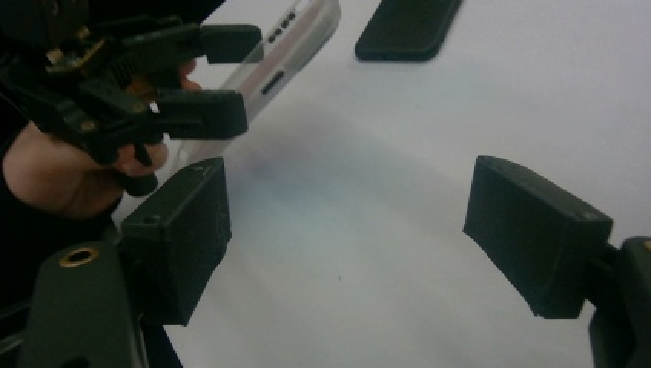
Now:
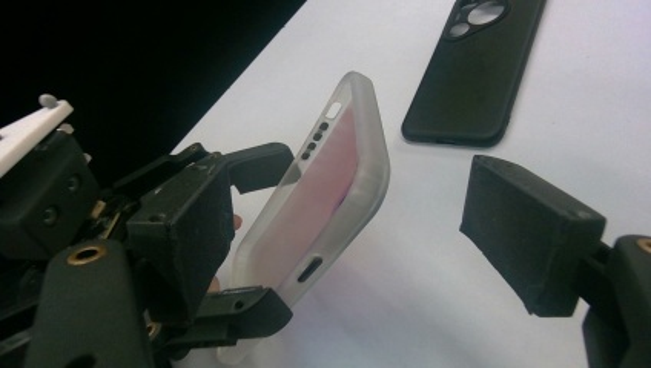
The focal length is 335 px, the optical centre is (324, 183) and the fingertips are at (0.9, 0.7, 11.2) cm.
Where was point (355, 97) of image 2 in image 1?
out of view
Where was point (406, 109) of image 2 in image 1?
[360, 33]
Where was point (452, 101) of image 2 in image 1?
[399, 24]
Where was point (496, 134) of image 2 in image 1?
[433, 48]
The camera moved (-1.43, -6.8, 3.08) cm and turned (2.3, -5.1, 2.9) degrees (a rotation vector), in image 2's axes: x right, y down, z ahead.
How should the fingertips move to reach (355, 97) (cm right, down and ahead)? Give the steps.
Match in image 1: out of view, so can't triangulate
Depth ≈ 11.7 cm
Right of the camera = (x − centre x) × depth / focal length = (355 − 324) × 11.7 / 335 = 1.1 cm
Down from the camera = (y − centre y) × depth / focal length = (97 − 183) × 11.7 / 335 = -3.0 cm
Offset = (right, down, depth) − fingertips = (1.1, -3.0, 11.7) − (0.9, 0.7, 11.2) = (0.2, -3.7, 0.5) cm
Is that point where the fingertips would close? no
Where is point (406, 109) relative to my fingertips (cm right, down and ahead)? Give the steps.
Match in image 1: (360, 33)
Lens distortion: small
Without the rotation = (360, 33) rotated by (-2.3, 5.1, -2.9) degrees = (382, 45)
Disparity in y = 45 − 109 = -64 px
Pixels from centre = 45 − 183 = -138 px
Depth = (focal length × move down − pixels from centre × move ahead) / disparity = (335 × (-6.8) − (-138) × 3.08) / (-64) = (-2278 − (-425.04)) / (-64) = -1852.96 / (-64) = 29.0 cm
Right of the camera = (x − centre x) × depth / focal length = (406 − 324) × 29.0 / 335 = 7.1 cm
Down from the camera = (y − centre y) × depth / focal length = (109 − 183) × 29.0 / 335 = -6.4 cm
Offset = (right, down, depth) − fingertips = (7.1, -6.4, 29.0) − (0.9, 0.7, 11.2) = (6.2, -7.1, 17.8) cm
Is that point where the fingertips would close? no
